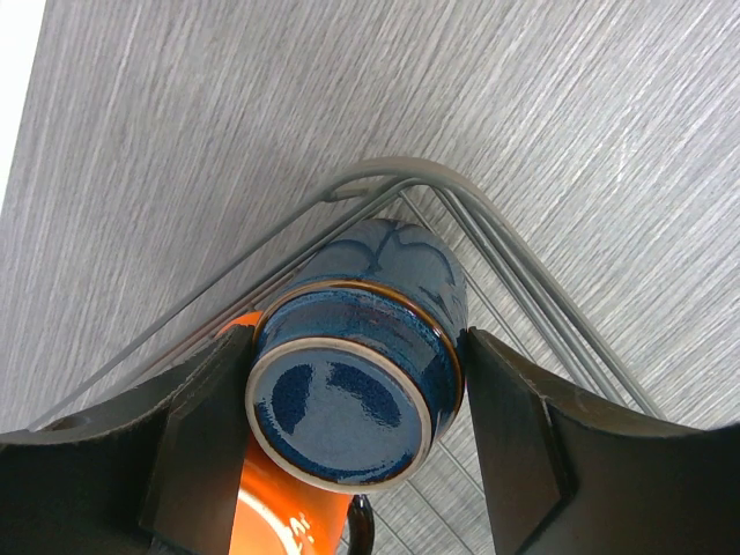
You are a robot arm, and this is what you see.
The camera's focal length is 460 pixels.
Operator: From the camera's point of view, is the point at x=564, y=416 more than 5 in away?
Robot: nope
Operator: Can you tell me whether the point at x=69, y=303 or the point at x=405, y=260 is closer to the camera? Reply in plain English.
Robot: The point at x=405, y=260 is the nearer one.
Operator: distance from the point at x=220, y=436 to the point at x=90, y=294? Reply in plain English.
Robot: Just about 7.8 in.
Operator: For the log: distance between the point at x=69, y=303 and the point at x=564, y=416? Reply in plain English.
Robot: About 11.1 in.
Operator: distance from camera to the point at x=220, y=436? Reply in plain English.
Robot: Depth: 4.1 in.
